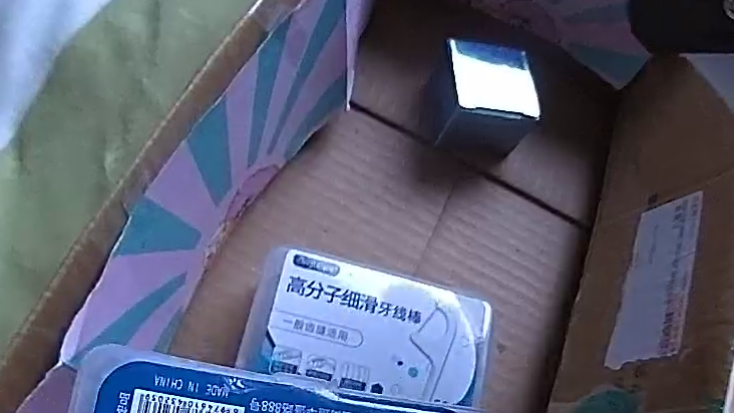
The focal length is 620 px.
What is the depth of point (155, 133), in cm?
14.7
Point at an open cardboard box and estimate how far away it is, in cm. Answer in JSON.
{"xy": [668, 306], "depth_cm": 17.5}
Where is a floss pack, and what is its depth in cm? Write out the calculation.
Pixel: (367, 325)
Endpoints: (253, 303), (488, 359)
Span in pixels = sqrt((488 - 253)^2 + (359 - 303)^2) = 242 px
True span ≈ 8.4 cm
Distance from the camera = focal length * true span / span in pixels = 620 * 8.4 / 242 = 21.5 cm
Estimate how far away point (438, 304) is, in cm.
21.2
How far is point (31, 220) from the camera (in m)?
0.248
